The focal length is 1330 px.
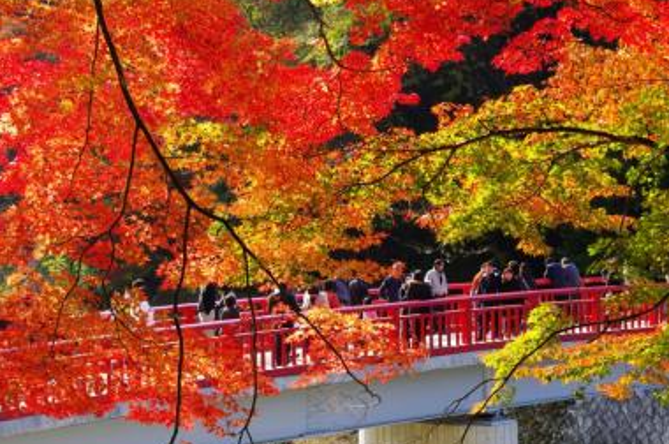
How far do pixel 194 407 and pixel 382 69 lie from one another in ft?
14.7

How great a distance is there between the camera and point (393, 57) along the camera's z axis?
53.6 feet

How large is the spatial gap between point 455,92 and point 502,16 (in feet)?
36.1

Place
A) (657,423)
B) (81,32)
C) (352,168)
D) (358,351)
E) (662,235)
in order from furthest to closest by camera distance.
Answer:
1. (657,423)
2. (358,351)
3. (81,32)
4. (352,168)
5. (662,235)

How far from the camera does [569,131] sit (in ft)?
29.3

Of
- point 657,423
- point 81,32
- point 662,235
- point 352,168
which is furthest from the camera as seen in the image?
point 657,423

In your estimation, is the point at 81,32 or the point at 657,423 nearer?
the point at 81,32

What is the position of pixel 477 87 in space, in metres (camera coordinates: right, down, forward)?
(3.15, -2.96, 29.14)

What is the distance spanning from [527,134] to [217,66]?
14.1 feet

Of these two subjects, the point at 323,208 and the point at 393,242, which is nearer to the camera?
the point at 323,208

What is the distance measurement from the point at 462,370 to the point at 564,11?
530 cm

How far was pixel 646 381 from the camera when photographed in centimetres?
1222

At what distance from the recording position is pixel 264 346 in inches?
634

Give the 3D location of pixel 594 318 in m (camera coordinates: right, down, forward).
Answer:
(3.64, 1.34, 18.49)

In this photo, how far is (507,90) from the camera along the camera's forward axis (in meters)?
29.3

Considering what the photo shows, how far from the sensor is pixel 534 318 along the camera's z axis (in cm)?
1068

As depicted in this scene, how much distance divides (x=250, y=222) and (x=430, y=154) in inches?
78.5

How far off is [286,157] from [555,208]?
96.9 inches

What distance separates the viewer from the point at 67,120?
13.1 metres

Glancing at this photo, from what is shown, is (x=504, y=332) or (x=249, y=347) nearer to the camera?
(x=249, y=347)

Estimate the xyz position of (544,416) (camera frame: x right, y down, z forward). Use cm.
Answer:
(441, 408, 2766)

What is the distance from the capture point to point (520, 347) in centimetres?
1091

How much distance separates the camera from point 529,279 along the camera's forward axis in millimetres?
20077
